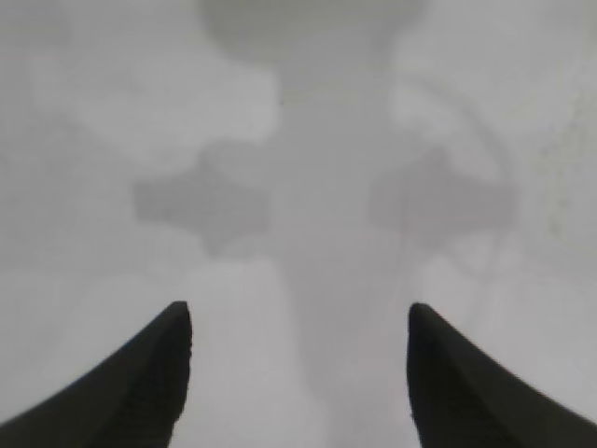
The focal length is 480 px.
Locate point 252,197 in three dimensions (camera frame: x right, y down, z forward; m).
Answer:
(-0.021, -0.007, 0.206)

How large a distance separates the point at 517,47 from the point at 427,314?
4.86 inches

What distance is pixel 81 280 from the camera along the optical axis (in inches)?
8.68

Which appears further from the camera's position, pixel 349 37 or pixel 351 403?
pixel 351 403

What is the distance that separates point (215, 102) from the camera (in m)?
0.190

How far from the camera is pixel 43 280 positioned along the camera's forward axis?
221 mm

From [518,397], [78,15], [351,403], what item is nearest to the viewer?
[518,397]

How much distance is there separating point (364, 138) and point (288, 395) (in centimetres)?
13.5

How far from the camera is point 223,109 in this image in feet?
0.627

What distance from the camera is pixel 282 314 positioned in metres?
0.226

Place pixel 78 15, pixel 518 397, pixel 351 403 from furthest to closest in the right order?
pixel 351 403 → pixel 78 15 → pixel 518 397

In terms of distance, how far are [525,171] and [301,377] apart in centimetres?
14.1

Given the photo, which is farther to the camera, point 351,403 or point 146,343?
point 351,403

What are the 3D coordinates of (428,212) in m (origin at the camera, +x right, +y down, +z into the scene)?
(0.055, -0.001, 0.207)

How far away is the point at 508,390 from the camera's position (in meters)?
0.082

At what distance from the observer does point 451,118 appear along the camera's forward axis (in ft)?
0.633

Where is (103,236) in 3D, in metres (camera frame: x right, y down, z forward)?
(-0.087, 0.010, 0.211)

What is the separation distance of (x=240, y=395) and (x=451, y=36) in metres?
0.191

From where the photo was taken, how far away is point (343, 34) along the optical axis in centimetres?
17.8

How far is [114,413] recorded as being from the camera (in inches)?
2.94

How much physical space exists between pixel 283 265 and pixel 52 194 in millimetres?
102

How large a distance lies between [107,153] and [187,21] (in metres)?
0.062

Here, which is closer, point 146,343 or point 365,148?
point 146,343
